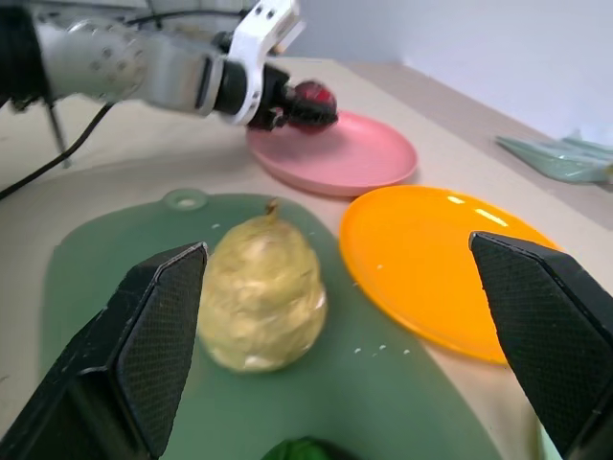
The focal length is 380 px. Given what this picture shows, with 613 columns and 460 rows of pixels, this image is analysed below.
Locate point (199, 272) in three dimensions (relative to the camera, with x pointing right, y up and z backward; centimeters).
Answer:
(-2.6, -1.1, -9.5)

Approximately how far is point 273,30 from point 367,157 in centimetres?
17.5

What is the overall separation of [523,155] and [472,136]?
7.7cm

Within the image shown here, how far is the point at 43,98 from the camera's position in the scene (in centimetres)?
25.7

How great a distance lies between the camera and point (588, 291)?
6.5 cm

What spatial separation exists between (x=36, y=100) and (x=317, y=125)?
0.252 m

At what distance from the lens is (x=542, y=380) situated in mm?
72

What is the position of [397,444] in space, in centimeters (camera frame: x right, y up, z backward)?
(4.8, -10.9, -18.9)

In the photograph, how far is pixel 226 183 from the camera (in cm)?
35.9

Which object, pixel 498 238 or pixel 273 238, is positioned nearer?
pixel 498 238

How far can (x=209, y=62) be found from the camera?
11.87 inches

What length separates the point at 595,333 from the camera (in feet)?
0.199

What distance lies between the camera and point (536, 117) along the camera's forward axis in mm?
617

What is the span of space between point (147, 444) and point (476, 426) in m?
0.197

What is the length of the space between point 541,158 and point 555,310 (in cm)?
52.3

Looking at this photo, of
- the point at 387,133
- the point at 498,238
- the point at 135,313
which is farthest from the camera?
the point at 387,133

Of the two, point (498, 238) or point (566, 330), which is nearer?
point (566, 330)

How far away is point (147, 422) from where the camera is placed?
0.211 ft

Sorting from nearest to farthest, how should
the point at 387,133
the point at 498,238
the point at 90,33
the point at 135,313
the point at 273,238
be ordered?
the point at 135,313 < the point at 498,238 < the point at 273,238 < the point at 90,33 < the point at 387,133

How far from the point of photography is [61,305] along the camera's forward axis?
228 millimetres

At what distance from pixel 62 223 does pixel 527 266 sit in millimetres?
311

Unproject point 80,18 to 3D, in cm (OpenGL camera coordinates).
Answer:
(-14.8, 14.0, -25.0)

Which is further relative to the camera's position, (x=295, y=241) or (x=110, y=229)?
(x=110, y=229)
